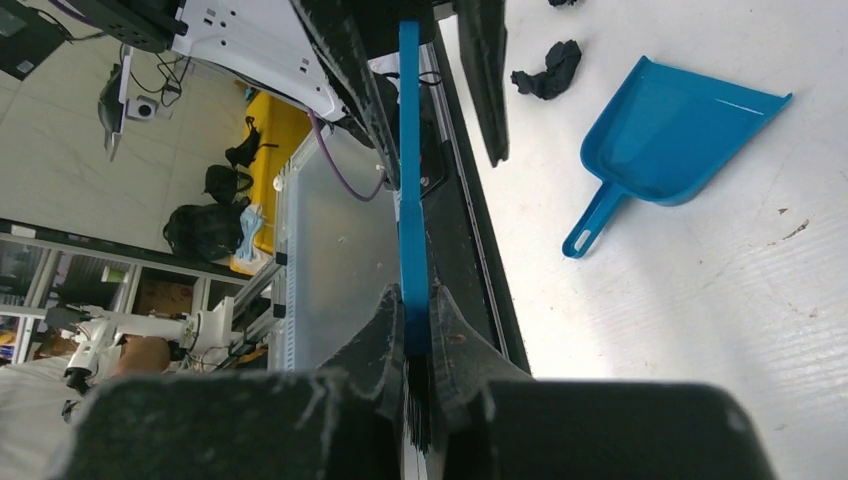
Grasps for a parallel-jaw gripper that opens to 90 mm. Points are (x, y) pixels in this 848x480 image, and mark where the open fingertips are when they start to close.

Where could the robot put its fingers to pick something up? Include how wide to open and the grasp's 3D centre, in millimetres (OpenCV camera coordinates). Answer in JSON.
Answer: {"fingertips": [[578, 170], [628, 216]], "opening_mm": 73, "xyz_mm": [166, -43, 392]}

